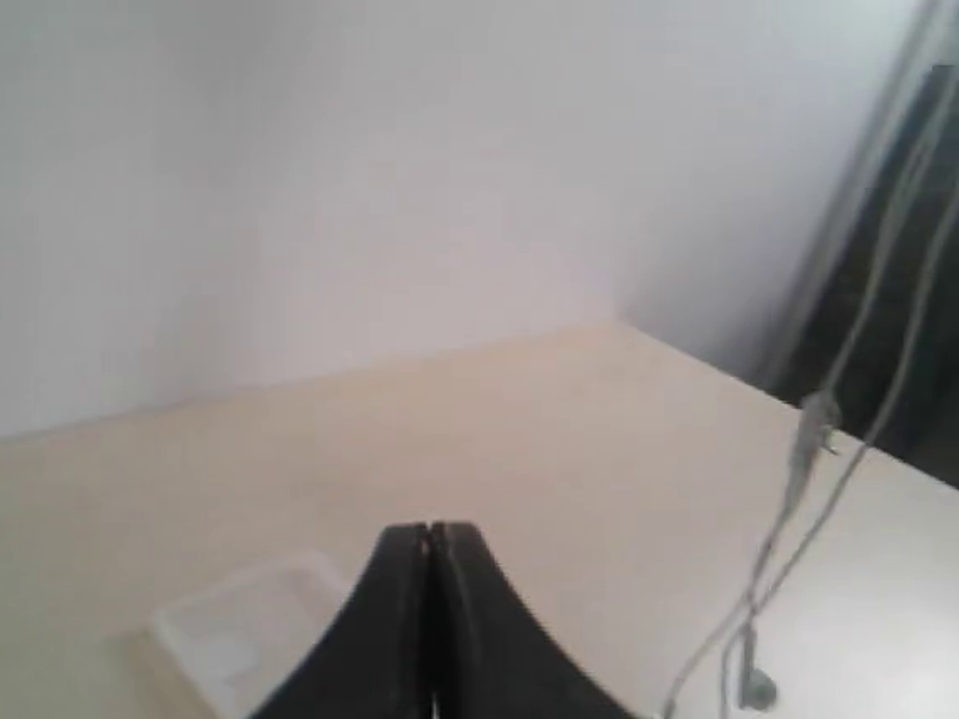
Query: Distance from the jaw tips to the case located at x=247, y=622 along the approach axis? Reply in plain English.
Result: About 0.311 m along the axis.
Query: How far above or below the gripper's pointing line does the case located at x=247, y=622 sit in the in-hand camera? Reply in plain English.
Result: Estimate: 0.247 m down.
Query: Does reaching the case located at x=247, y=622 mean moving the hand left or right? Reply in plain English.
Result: The answer is left.
